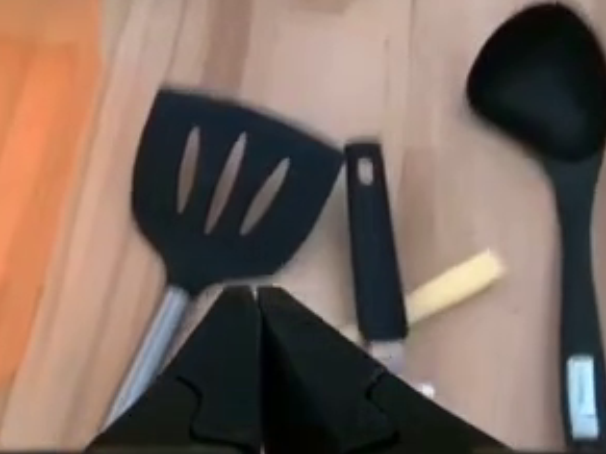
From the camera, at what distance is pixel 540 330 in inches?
16.41

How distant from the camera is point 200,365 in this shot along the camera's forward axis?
0.08 m

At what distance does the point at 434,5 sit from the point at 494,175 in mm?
143

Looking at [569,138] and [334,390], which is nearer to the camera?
[334,390]

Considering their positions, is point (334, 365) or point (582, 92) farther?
point (582, 92)

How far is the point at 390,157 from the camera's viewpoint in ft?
1.48

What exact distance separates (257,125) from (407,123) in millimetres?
114

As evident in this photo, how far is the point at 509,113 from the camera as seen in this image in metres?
0.46

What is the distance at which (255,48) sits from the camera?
1.544 ft

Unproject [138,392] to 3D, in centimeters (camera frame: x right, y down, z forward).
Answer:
(-8.7, 8.7, 34.8)

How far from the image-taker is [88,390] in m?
0.36

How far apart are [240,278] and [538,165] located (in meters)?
0.21

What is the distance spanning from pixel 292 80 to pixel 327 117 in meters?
0.04

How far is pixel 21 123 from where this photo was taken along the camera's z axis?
0.42 meters

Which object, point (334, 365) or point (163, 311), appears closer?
point (334, 365)

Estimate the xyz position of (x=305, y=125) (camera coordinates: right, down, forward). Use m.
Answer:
(0.000, -0.067, 0.450)

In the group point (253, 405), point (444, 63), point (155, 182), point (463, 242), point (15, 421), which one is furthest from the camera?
point (444, 63)

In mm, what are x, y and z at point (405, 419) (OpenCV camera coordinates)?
(9, 18, 67)

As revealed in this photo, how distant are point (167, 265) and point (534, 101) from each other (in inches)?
9.97

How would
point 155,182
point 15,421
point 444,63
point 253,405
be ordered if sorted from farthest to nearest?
point 444,63 > point 155,182 > point 15,421 > point 253,405

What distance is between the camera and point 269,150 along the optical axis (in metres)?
0.40

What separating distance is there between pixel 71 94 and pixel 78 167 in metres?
0.06

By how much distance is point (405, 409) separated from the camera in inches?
2.70
